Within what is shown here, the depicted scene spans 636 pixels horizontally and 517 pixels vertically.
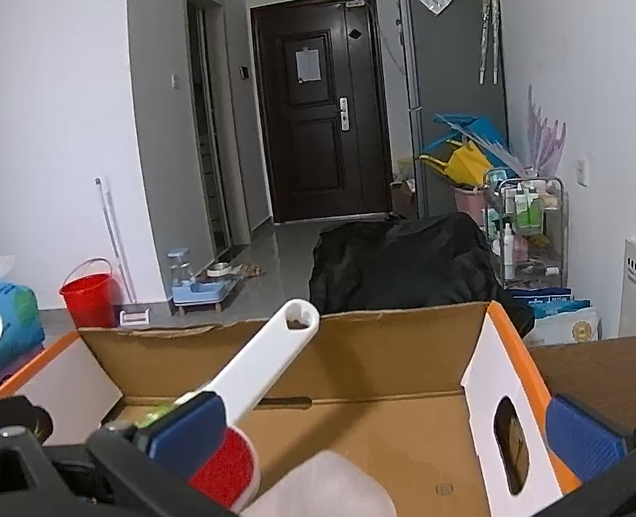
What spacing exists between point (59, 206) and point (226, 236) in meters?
1.432

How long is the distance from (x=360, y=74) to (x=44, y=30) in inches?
111.43

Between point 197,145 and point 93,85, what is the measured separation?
1001 mm

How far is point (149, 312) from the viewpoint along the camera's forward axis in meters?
2.748

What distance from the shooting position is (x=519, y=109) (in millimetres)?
2237

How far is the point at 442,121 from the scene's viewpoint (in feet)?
7.908

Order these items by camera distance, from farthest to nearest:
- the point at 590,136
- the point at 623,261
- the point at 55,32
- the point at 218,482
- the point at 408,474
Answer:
1. the point at 55,32
2. the point at 590,136
3. the point at 623,261
4. the point at 408,474
5. the point at 218,482

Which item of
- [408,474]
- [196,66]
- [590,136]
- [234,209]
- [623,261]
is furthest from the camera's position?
[234,209]

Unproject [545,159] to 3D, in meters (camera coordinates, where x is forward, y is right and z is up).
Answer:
(1.872, 0.935, 0.425)

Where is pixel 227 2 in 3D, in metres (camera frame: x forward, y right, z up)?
(3.858, -0.848, 2.225)

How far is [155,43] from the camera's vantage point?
8.724 ft

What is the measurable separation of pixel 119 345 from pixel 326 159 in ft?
14.185

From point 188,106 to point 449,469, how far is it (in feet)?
10.769

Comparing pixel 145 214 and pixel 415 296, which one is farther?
pixel 145 214

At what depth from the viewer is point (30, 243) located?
2.716 metres

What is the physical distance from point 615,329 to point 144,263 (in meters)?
2.340

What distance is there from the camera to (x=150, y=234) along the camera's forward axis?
102.65 inches

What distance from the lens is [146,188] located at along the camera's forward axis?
8.458 ft

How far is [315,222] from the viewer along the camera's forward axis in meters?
4.542

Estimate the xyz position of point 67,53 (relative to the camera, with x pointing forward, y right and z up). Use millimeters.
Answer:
(2375, -1456, 1158)

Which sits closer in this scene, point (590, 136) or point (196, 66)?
point (590, 136)

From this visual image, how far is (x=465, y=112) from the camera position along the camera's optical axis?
103.29 inches

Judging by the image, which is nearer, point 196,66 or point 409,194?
point 196,66
